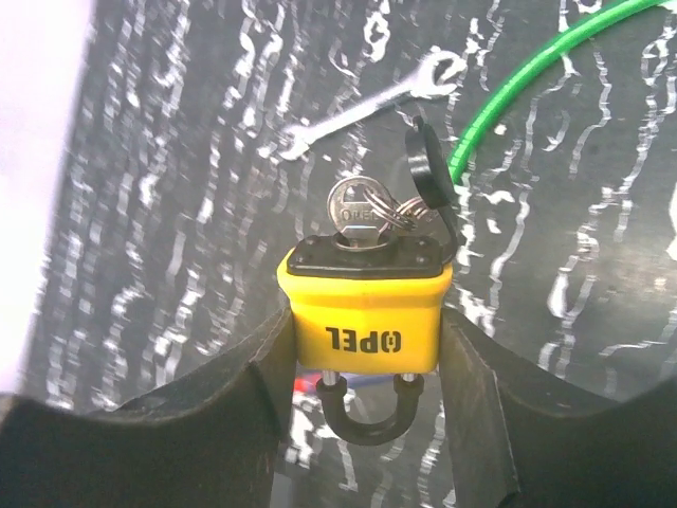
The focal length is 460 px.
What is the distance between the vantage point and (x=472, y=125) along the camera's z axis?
31.5 centimetres

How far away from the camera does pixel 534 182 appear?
294 millimetres

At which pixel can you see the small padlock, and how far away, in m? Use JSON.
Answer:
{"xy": [365, 301], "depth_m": 0.129}

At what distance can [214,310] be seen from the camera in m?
0.482

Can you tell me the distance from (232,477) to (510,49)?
12.91 inches

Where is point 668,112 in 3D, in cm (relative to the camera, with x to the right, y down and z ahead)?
(19.1, -8.2, 25.0)

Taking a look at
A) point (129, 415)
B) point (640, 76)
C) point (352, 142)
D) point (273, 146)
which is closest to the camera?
point (129, 415)

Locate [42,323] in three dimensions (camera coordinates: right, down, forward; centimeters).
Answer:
(-44.9, 10.6, 73.1)

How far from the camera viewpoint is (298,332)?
13.9 centimetres

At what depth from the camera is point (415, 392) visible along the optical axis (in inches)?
6.08

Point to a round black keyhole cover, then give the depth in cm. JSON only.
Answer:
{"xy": [426, 167], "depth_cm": 11.7}

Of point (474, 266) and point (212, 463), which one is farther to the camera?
point (474, 266)

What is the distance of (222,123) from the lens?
0.507 m

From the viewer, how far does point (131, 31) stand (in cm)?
65.7

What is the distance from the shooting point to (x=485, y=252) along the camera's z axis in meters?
0.310

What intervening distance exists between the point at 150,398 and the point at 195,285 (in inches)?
17.37

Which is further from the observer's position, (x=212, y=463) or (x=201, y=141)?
(x=201, y=141)

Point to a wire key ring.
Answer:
[404, 217]

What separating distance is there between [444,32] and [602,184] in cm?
17.1

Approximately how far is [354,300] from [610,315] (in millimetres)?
204
